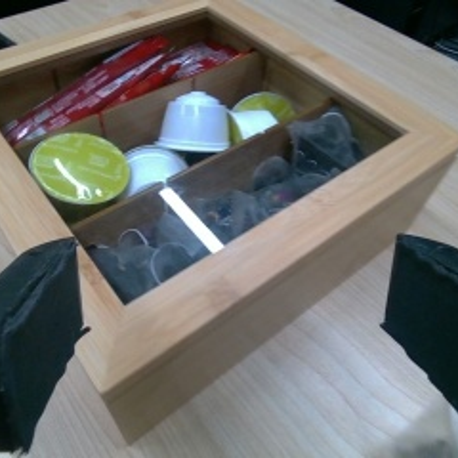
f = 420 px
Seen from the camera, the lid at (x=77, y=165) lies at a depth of 226 mm.
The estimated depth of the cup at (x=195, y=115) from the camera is 253 mm.
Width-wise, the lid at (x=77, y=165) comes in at 53 mm.
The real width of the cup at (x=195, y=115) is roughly 41 mm.
